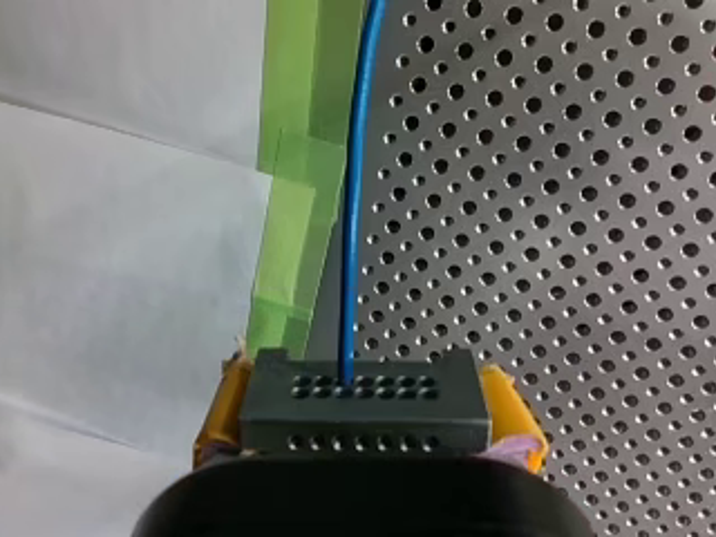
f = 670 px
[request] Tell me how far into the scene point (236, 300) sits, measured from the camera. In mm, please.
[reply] Maybe 430 millimeters.
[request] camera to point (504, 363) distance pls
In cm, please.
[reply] It's about 41 centimeters away.
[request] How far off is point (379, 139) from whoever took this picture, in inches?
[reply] The camera is 15 inches from point (379, 139).
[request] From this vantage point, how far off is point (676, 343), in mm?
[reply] Point (676, 343) sits about 389 millimeters away.
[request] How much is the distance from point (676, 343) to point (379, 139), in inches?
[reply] 8 inches
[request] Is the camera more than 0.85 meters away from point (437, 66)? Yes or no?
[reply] No.
